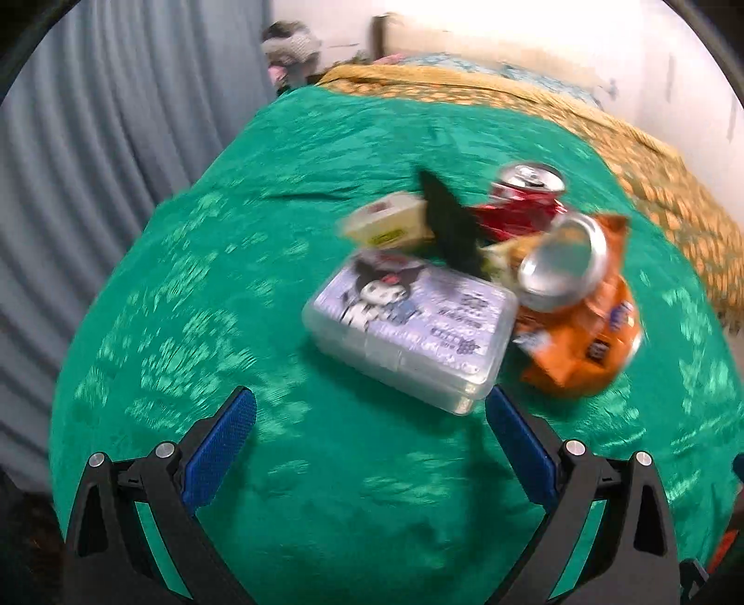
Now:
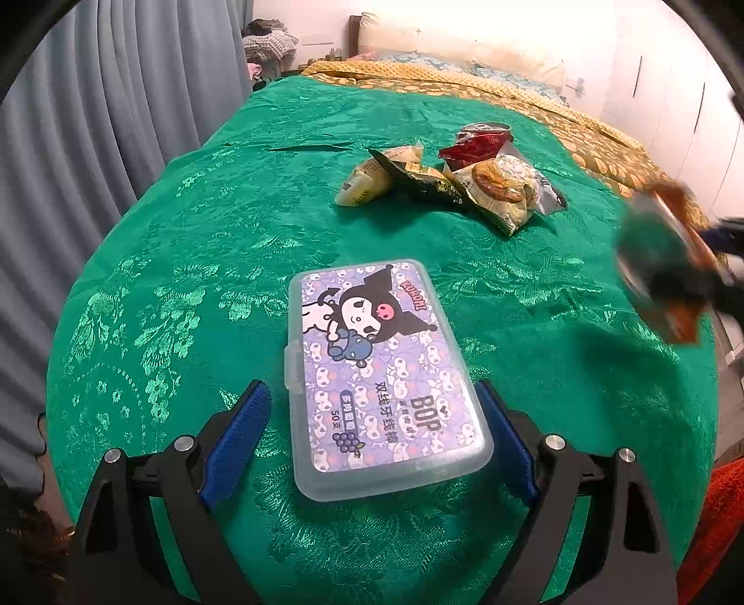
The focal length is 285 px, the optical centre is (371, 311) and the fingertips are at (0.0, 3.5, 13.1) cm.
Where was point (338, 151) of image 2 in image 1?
[337, 203]
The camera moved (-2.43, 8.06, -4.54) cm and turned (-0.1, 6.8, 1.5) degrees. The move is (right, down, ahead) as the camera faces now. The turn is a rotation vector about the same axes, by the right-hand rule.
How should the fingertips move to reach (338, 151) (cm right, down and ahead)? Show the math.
Same point in image 1: (337, 203)
Lens distortion: too large to triangulate
Depth by eye: about 27.5 cm
Right of the camera: about -3.6 cm
Down from the camera: about -17.4 cm
Offset = (right, down, depth) - fingertips = (-3.6, -17.4, 27.5) - (0.0, 3.5, 13.1) = (-3.6, -20.9, 14.4) cm
Would the fingertips close on that exact spot? no
